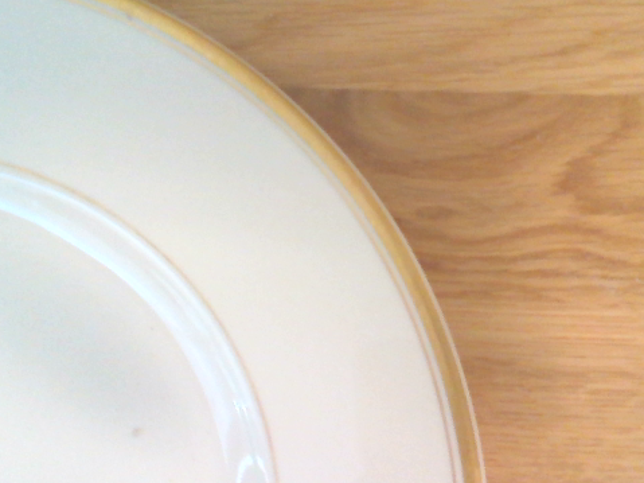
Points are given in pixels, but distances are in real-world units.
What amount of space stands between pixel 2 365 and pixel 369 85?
107 mm

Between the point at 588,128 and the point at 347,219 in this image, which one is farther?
the point at 588,128

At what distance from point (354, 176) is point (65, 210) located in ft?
0.219

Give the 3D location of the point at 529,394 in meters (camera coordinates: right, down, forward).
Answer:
(0.048, 0.036, 0.189)

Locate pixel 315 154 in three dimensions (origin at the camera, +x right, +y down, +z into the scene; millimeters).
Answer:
(-1, -18, 170)

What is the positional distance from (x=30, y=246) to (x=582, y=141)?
13.1 centimetres

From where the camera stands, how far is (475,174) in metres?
0.193

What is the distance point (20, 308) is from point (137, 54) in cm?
6.5

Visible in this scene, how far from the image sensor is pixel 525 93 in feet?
0.634

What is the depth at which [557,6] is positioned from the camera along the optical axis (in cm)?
19.4

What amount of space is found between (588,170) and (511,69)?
0.098ft

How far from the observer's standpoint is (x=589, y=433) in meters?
0.188

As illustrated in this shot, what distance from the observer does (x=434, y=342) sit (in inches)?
6.60

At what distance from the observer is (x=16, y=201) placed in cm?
18.9

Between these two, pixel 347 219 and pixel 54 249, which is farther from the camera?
pixel 54 249

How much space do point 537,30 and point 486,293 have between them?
0.209ft

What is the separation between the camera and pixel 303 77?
0.196 meters

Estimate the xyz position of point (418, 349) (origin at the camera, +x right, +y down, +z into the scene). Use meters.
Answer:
(0.020, 0.022, 0.168)

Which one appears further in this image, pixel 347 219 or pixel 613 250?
pixel 613 250

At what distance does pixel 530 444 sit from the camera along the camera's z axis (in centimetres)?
18.8

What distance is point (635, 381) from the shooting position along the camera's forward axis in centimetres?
18.8
